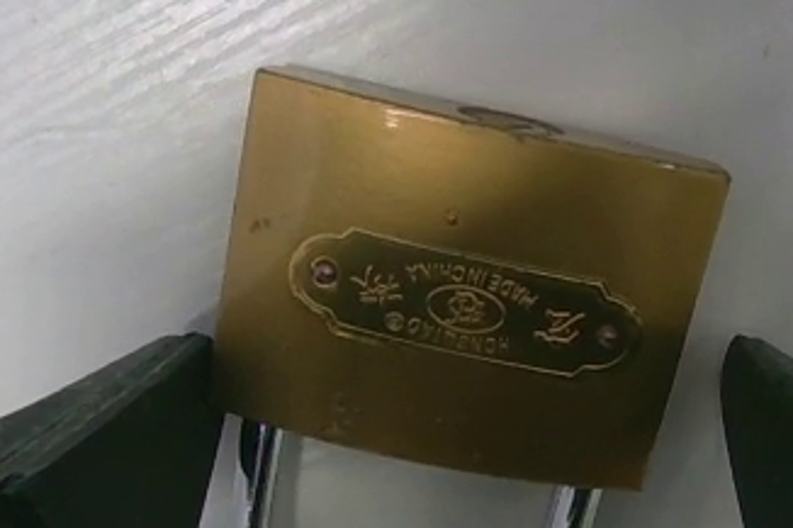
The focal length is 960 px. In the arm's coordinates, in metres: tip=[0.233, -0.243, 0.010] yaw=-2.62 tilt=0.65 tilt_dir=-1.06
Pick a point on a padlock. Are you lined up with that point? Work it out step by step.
Padlock: at (465, 283)
Going straight down, the gripper lands at: (470, 348)
Offset right in the picture ≈ 0.000 m
Offset up in the picture ≈ 0.015 m
Picture right, in the arm's axes = (cos(yaw), sin(yaw)) = (cos(-2.62), sin(-2.62)) = (-0.867, -0.498)
Picture up, in the arm's axes = (-sin(yaw), cos(yaw)) = (0.498, -0.867)
Move = offset right * picture right + offset up * picture up = 0.000 * (-0.867, -0.498) + 0.015 * (0.498, -0.867) = (0.007, -0.013) m
Target = tip + move = (0.233, -0.243) + (0.007, -0.013) = (0.240, -0.256) m
Length of the move = sqrt(0.007^2 + (-0.013)^2) = 0.015 m
Lined up (within 0.02 m)? 0.015 < 0.02, so yes
